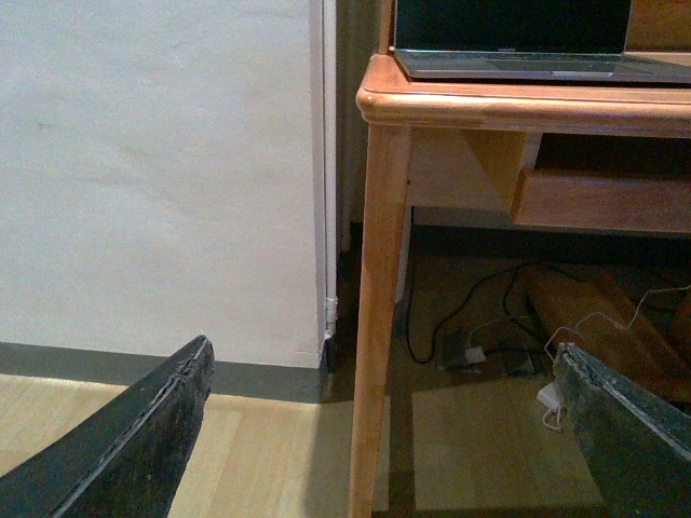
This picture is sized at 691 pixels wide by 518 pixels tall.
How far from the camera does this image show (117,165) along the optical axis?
0.711 metres

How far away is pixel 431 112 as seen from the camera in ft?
1.114

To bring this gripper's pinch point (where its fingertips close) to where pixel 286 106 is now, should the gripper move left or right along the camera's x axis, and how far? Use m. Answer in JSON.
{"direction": "left", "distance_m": 0.097}

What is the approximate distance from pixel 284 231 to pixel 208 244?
0.143m

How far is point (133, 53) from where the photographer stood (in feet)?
2.022

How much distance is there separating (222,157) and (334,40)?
9.98 inches

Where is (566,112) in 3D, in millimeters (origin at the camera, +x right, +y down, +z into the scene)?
(170, -117, 328)

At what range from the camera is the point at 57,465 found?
0.062 meters

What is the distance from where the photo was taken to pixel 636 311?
113.6 centimetres

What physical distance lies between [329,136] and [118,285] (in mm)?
508

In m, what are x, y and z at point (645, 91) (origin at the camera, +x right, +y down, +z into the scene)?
(0.255, -0.148, 0.363)

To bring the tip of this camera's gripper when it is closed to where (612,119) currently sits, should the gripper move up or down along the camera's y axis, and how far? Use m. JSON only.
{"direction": "up", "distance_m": 0.133}

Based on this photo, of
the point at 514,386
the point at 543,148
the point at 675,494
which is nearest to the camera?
the point at 675,494

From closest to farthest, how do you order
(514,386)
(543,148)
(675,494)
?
(675,494) < (543,148) < (514,386)

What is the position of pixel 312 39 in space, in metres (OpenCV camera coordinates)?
(-0.046, -0.316, 0.600)

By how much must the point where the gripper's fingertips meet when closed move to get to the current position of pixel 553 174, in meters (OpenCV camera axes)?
(0.165, -0.097, 0.255)

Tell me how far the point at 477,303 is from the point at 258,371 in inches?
28.27

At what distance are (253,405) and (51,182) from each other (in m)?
0.604

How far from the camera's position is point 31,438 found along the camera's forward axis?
2.951 feet

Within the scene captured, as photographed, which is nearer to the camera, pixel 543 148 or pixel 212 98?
pixel 543 148

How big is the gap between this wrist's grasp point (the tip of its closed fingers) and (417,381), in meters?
1.007

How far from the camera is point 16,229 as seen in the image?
0.787m

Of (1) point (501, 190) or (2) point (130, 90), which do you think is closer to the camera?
(1) point (501, 190)

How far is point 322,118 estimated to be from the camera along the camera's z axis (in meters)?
0.686

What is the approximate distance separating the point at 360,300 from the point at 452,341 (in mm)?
760

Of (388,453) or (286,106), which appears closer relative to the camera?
(286,106)

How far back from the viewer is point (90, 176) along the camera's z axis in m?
0.725
